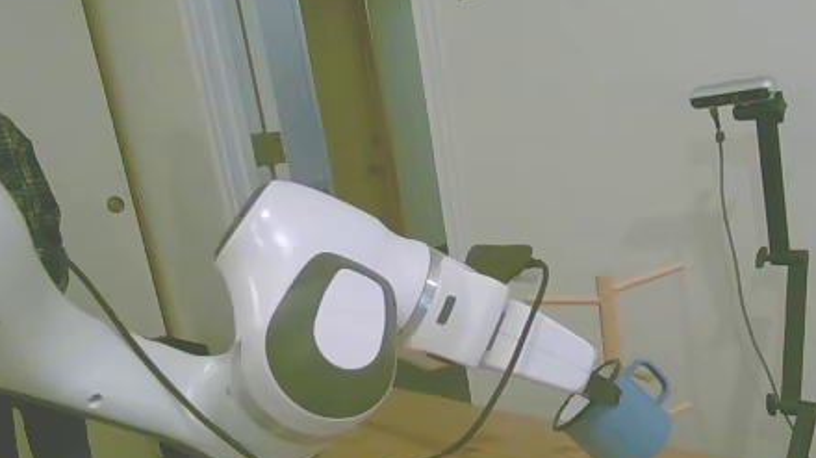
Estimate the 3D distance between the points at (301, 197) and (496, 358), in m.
0.170
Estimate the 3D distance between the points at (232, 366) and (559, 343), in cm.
21.3
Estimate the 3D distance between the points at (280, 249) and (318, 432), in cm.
11.9
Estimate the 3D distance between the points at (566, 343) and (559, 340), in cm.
0.6
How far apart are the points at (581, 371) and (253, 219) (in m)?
0.241
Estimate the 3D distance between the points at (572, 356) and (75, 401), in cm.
31.9
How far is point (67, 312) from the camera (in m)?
0.454
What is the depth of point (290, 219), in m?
0.474
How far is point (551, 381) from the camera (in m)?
0.500
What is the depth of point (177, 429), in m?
0.487
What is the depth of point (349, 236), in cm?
49.1
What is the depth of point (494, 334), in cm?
50.0
